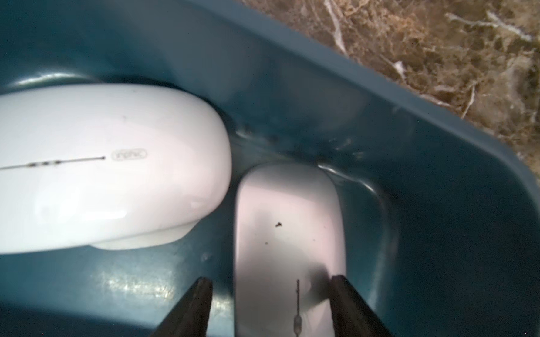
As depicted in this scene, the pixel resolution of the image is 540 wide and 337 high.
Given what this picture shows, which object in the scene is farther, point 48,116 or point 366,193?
point 366,193

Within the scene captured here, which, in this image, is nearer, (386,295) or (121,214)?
(121,214)

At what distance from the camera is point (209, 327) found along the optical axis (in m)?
0.110

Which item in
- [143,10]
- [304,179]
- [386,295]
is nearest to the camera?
[143,10]

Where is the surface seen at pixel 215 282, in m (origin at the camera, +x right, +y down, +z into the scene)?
(-0.030, 0.059, 0.110)

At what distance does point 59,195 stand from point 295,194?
8.8 centimetres

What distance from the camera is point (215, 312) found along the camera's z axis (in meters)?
0.110

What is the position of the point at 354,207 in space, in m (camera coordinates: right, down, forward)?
(0.052, 0.023, 0.126)

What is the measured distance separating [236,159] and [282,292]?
2.55 inches

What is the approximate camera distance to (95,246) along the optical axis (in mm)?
94

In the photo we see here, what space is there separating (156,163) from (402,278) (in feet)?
0.470

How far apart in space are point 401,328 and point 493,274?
5.5 cm

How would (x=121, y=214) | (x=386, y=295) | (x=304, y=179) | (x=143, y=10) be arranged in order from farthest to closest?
(x=386, y=295), (x=304, y=179), (x=121, y=214), (x=143, y=10)

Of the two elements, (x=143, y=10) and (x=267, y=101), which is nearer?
(x=143, y=10)

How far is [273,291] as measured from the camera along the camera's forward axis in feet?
0.283

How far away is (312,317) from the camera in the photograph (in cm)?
9.1

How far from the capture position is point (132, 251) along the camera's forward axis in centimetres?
10.1

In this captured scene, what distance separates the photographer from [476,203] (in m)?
0.086

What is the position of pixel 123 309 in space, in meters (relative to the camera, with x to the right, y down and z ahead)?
(-0.074, 0.066, 0.100)

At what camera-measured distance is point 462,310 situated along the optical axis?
0.303 ft

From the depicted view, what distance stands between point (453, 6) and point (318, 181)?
0.162 meters

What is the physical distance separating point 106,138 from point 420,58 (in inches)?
7.30

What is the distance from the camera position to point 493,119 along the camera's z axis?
0.156 meters
